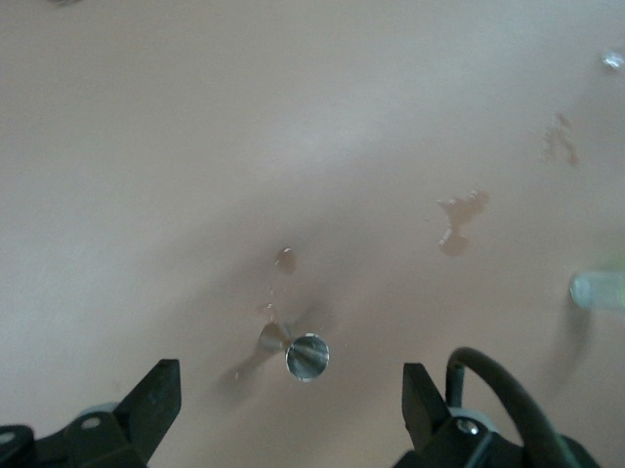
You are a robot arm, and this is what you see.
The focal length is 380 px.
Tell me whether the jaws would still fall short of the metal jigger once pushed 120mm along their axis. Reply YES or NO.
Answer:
YES.
